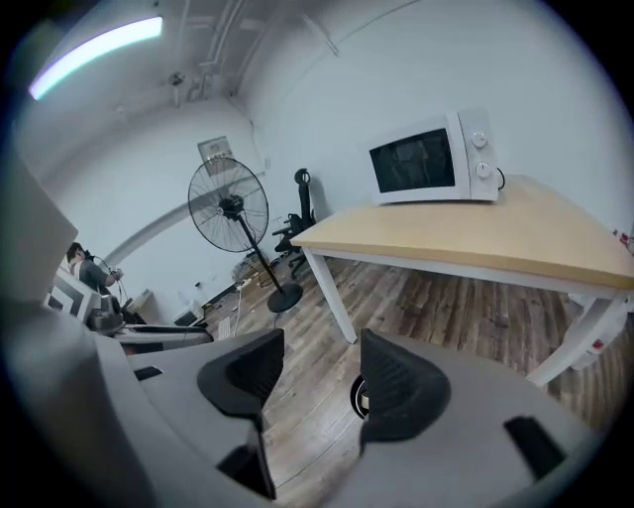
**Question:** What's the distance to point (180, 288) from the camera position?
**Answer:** 1.78 m

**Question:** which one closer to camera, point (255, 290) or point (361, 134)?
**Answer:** point (361, 134)

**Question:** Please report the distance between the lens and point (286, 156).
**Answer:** 1.88 m

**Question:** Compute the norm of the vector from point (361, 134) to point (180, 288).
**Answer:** 3.02 m

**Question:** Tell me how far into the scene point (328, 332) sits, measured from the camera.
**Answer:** 1.07 m

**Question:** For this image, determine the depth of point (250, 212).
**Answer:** 1.22 m

